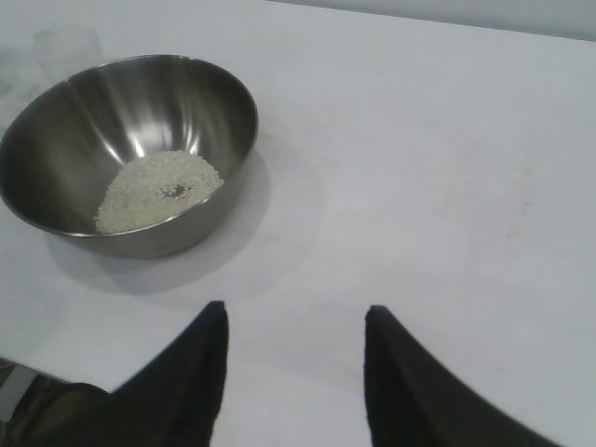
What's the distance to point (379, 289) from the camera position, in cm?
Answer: Approx. 34.7 cm
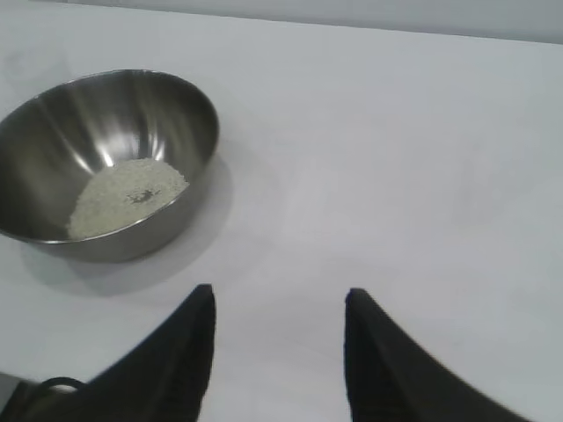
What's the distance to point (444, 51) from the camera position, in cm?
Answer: Approx. 54.7 cm
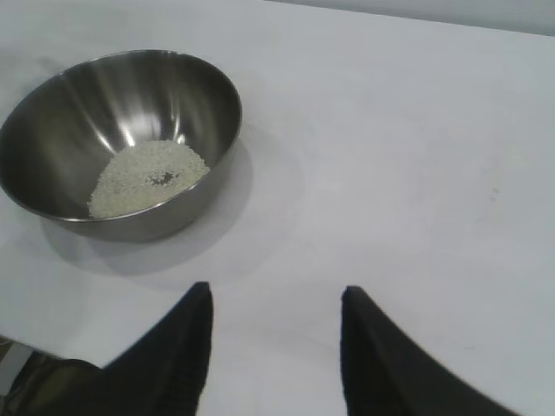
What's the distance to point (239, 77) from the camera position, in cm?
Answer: Approx. 50.3 cm
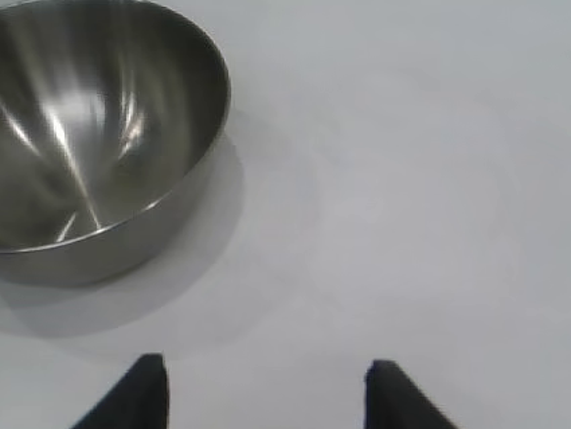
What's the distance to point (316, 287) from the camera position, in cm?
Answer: Approx. 36.6 cm
